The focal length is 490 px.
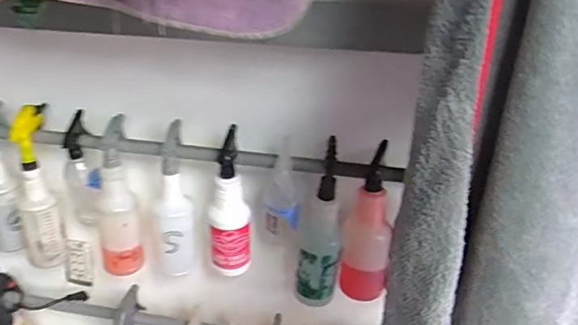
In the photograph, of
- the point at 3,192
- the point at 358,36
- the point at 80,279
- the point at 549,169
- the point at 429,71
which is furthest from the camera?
the point at 80,279

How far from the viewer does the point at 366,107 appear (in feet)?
2.89

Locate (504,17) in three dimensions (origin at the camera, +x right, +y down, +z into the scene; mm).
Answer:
(183, -124, 442)

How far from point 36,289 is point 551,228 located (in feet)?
3.69

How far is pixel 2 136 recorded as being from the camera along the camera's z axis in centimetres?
89.2

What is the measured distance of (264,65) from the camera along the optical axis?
99.2 centimetres

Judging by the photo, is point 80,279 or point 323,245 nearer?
point 323,245

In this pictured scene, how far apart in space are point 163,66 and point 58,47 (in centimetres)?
22.5

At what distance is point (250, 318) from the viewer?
3.598 ft

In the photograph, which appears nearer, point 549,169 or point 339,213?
point 549,169

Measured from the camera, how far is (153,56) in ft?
3.43

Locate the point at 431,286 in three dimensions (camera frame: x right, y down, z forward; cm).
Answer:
(13.4, 11.9, 47.5)

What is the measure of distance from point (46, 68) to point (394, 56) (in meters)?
0.73

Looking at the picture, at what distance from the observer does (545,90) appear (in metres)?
0.41

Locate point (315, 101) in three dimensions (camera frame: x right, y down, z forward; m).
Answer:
(0.049, -0.118, 0.960)

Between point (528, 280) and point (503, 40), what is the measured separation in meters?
0.21

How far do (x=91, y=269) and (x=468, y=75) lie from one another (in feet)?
3.17

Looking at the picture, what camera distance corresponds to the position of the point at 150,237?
1.01m

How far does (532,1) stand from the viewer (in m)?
0.42

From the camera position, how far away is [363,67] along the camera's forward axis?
86.2cm

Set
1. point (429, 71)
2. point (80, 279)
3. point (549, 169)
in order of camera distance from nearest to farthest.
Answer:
point (549, 169)
point (429, 71)
point (80, 279)

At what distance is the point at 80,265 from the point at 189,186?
360 mm

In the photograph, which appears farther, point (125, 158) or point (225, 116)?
point (225, 116)
